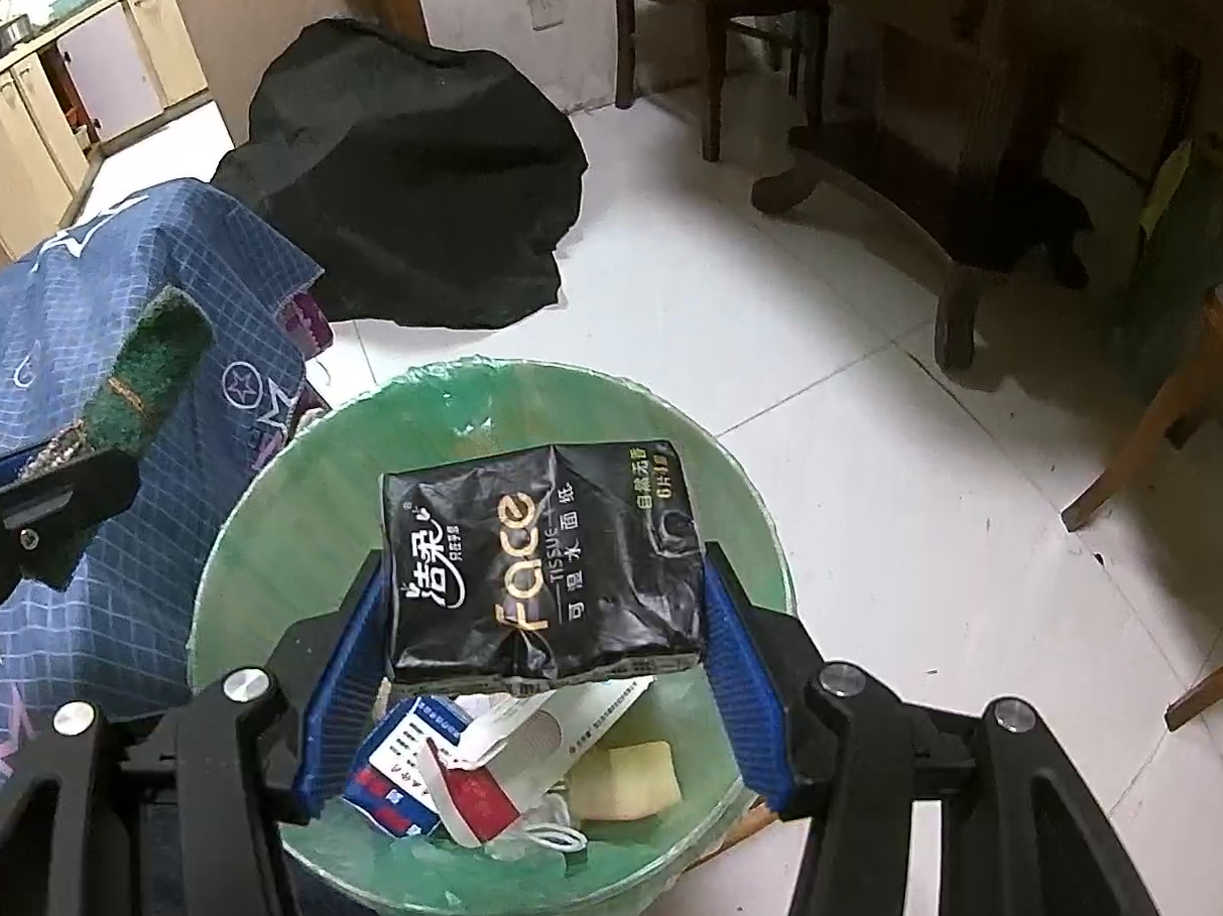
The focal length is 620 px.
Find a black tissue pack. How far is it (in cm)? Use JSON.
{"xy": [537, 568], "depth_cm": 11.0}
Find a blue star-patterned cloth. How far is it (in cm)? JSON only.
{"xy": [27, 391], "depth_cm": 30.1}
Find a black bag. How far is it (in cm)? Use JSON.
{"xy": [425, 173], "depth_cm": 110.1}
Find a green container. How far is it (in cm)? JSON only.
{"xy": [290, 546], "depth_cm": 28.7}
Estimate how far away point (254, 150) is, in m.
1.157
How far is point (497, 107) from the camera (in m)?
1.142
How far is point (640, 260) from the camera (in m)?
1.125
